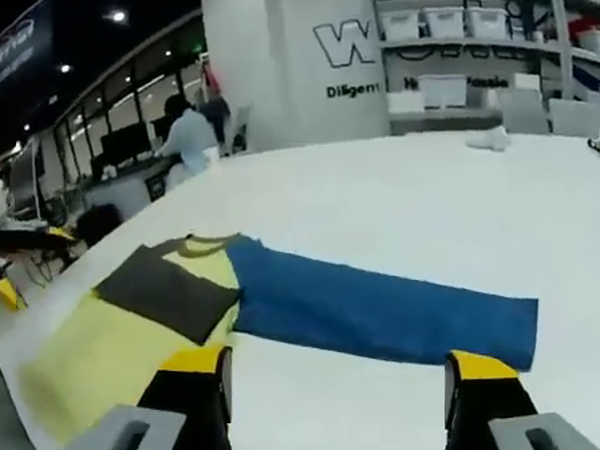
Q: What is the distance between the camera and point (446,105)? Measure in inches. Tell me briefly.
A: 73.4 in.
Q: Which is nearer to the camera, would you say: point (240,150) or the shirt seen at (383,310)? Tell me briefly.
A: the shirt seen at (383,310)
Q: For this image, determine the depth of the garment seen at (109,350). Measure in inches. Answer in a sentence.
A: It's roughly 11.4 in from the lens.
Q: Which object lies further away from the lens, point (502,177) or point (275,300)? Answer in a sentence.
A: Point (502,177) is further.
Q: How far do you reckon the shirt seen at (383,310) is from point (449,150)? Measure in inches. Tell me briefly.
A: About 24.9 in.
